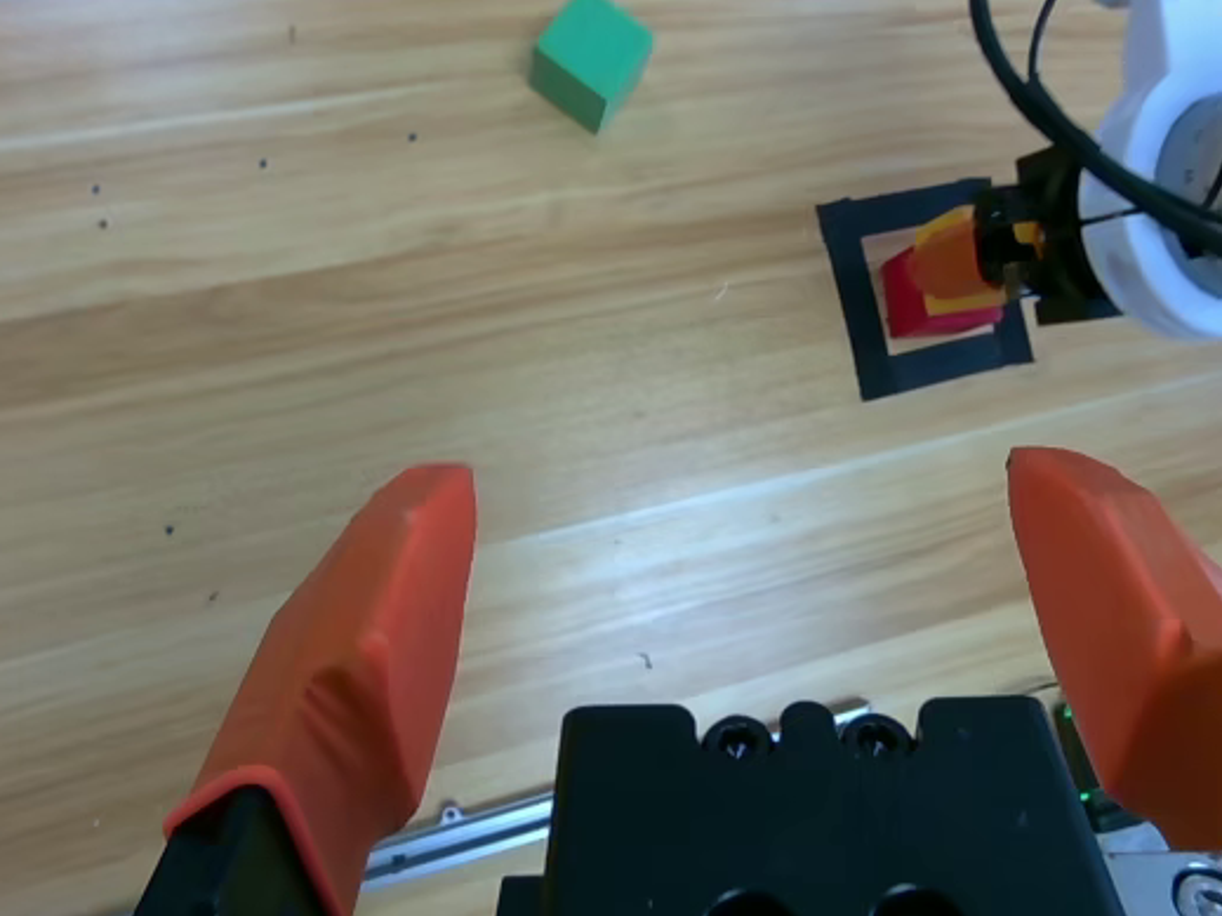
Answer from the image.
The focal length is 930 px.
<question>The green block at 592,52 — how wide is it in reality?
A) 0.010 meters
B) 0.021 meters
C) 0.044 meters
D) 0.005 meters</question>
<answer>C</answer>
